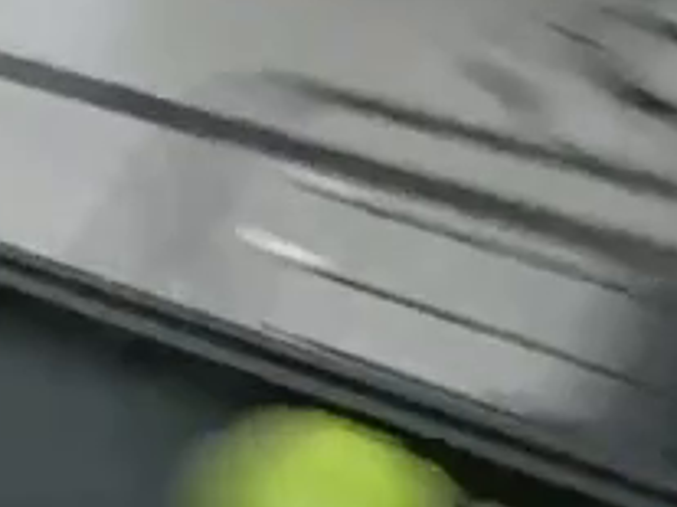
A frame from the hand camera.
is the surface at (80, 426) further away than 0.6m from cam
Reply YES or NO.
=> NO.
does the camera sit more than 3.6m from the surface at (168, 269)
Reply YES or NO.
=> NO.
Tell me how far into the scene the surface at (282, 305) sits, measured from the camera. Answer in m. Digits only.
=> 1.57
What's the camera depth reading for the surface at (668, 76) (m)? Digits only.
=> 2.12
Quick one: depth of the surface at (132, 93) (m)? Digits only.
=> 1.90
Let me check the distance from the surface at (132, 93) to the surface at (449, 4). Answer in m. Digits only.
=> 0.68
